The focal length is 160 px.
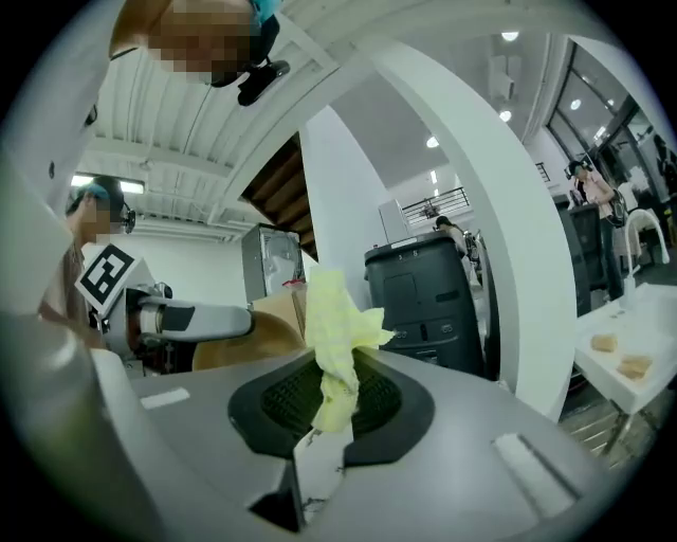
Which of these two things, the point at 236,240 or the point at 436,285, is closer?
the point at 436,285

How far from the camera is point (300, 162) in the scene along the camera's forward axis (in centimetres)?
168.0

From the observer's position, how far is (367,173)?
7.609 feet

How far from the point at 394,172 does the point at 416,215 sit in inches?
70.42

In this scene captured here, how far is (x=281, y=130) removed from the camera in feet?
3.90

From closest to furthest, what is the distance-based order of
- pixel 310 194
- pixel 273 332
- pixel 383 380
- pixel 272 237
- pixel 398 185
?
pixel 383 380, pixel 273 332, pixel 310 194, pixel 272 237, pixel 398 185

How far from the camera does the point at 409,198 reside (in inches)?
209.11

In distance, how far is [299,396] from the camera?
3.02 inches

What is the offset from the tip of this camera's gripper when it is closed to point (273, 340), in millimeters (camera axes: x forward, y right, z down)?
(48, -61, 24)

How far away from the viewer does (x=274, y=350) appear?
0.15 m

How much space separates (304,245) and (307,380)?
9.263ft

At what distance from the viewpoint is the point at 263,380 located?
0.06m

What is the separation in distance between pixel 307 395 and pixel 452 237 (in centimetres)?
89.4

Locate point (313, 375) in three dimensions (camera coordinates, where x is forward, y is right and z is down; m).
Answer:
(0.090, -0.015, 0.069)

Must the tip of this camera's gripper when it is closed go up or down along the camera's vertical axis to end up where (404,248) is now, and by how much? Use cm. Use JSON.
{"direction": "up", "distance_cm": 15.2}

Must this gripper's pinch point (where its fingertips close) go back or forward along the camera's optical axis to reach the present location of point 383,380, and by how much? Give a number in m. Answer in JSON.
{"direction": "back", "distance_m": 0.037}

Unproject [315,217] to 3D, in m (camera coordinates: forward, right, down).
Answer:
(1.023, -0.139, -0.333)

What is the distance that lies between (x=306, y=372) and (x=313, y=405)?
0.106ft

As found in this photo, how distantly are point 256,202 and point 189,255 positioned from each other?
5.834 ft

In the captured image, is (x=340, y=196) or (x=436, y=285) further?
(x=340, y=196)

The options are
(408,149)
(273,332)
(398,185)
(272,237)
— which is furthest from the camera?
(398,185)

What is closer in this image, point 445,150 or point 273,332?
point 273,332

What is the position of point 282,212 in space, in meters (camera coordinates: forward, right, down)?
(2.415, -0.866, -0.894)

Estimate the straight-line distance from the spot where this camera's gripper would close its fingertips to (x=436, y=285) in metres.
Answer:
0.79

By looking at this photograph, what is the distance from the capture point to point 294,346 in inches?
6.40

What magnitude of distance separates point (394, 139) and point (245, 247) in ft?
15.02

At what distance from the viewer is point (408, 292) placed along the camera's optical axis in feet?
2.53
